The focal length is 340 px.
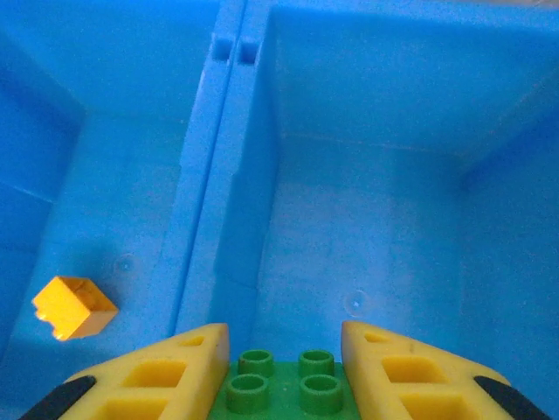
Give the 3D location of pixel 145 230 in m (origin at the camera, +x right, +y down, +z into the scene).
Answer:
(-0.092, 0.014, 0.232)

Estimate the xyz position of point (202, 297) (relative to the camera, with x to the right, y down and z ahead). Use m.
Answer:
(-0.026, 0.028, 0.112)

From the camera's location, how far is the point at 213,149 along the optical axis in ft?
0.417

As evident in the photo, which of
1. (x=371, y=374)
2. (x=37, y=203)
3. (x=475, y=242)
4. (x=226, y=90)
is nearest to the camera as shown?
(x=371, y=374)

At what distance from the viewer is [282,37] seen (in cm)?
15.7

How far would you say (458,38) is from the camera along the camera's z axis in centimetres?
14.4

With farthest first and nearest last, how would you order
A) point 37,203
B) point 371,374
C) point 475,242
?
1. point 37,203
2. point 475,242
3. point 371,374

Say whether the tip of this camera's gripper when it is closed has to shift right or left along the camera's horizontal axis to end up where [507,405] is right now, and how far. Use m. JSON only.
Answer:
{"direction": "right", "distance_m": 0.035}

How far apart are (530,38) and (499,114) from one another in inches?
2.03

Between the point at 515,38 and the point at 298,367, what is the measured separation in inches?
6.05

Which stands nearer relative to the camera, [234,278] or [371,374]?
[371,374]

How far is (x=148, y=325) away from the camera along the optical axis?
0.110 m

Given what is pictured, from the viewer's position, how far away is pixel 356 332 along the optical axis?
0.082 m

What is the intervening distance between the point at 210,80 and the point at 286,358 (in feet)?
0.532

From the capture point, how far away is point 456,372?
64 millimetres

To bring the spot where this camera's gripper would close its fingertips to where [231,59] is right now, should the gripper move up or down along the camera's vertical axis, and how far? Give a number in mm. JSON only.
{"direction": "up", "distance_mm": 96}

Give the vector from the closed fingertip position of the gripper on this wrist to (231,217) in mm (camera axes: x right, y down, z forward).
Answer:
(-19, -33, 33)

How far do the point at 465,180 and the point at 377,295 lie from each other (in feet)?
0.320

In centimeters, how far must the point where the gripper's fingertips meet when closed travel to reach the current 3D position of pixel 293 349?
12.5

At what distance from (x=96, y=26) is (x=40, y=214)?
0.434ft

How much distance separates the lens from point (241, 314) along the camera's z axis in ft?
0.562

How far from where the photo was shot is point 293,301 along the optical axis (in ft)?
0.708

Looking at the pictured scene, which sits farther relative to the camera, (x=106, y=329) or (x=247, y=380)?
(x=106, y=329)

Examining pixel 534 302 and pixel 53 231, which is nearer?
pixel 534 302

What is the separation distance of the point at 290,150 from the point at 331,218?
2.23 inches

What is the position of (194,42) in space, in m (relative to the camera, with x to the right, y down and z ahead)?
(-0.044, -0.086, 0.174)

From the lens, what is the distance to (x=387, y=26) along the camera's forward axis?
0.144m
